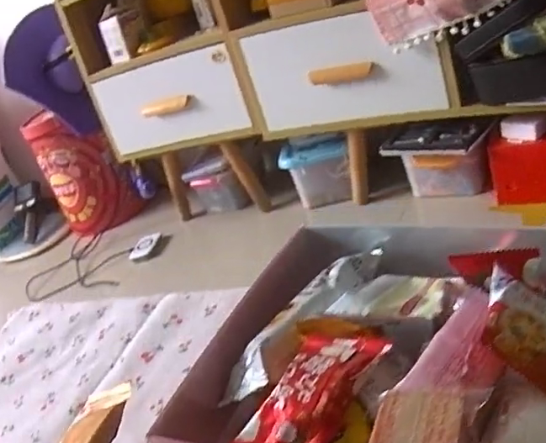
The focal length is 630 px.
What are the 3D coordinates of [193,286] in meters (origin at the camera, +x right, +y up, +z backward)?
(-0.156, -0.122, -1.215)

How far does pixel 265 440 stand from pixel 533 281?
0.16 m

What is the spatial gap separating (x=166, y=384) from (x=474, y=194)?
0.87 metres

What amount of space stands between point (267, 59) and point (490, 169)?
45.9 cm

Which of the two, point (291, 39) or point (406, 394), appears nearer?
point (406, 394)

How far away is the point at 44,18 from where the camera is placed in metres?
1.38

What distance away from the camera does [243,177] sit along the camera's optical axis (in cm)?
134.3

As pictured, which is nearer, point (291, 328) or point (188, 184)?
point (291, 328)

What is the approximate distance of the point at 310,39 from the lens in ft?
3.55

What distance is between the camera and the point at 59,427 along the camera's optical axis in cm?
41.0

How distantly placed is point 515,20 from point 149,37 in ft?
2.50

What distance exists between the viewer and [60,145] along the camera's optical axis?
1522 millimetres

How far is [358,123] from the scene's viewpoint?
1132mm

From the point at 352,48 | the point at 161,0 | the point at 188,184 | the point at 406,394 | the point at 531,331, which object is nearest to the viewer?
the point at 406,394

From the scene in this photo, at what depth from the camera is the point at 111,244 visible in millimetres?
1517

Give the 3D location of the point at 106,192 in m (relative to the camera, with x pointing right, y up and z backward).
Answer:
(-0.425, 0.085, -1.570)

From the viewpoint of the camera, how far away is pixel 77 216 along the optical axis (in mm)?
1605

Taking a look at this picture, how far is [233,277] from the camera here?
118.9 cm

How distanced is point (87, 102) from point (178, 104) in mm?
326

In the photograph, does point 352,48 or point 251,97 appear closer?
point 352,48

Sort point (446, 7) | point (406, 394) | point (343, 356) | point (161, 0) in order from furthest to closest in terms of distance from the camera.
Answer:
point (161, 0) > point (446, 7) > point (343, 356) > point (406, 394)

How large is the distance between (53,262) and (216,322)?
1.25 metres

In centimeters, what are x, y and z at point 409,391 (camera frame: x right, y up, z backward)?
(5.5, -6.9, -24.6)
